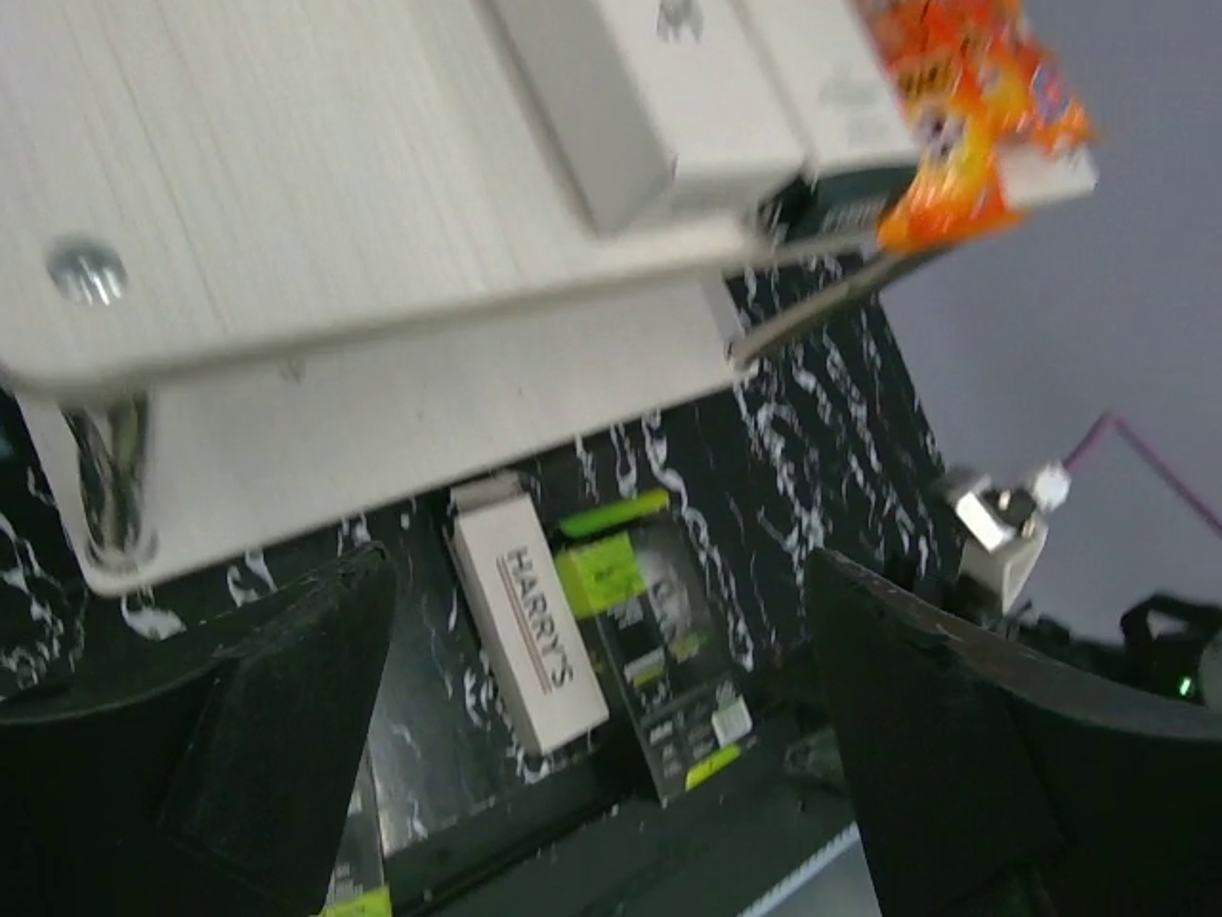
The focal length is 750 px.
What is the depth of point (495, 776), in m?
0.499
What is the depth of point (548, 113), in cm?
20.1
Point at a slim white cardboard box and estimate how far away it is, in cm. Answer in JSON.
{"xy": [673, 125], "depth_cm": 18.1}
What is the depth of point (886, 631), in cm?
10.8
